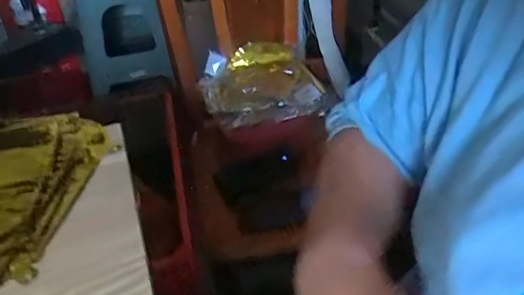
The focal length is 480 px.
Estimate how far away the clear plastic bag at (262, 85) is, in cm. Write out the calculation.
Opposite edges: (199, 88), (325, 89)
Physical size ~ 26.4 cm
Size in the image = sqrt((325 - 199)**2 + (89 - 88)**2) = 126 px
Depth = focal length * physical size / size in the image = 480 * 26.4 / 126 = 100.6 cm
